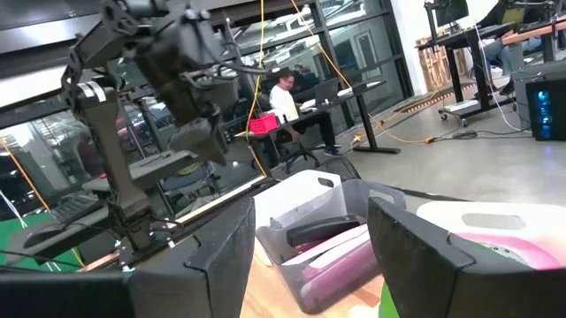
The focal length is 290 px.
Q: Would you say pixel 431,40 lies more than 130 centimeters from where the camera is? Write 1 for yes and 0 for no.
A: 1
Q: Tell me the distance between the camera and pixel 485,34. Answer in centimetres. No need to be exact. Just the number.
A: 297
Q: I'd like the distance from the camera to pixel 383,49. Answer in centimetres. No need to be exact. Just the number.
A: 503
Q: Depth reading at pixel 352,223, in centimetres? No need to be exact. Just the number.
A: 45
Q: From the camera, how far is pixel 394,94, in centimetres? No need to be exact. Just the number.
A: 526
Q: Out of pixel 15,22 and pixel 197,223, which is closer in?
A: pixel 197,223
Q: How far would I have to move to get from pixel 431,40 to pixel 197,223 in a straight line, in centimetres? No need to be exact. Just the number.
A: 344
